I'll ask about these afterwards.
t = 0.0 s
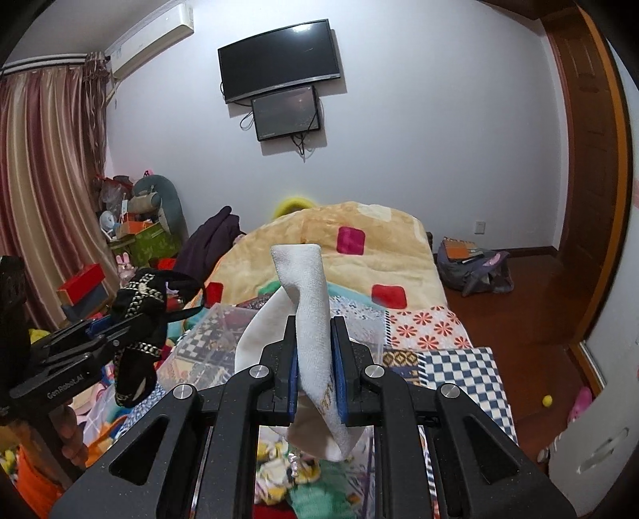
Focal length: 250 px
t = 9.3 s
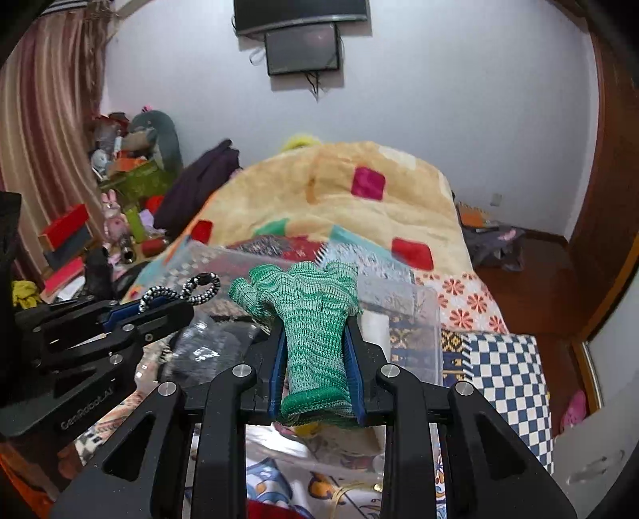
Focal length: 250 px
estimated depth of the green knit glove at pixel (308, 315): 4 inches
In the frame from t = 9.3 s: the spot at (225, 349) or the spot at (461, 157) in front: the spot at (225, 349)
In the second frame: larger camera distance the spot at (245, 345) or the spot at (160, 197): the spot at (160, 197)
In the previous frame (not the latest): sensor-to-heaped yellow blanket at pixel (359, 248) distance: 29 inches
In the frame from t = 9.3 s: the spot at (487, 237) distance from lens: 41 inches
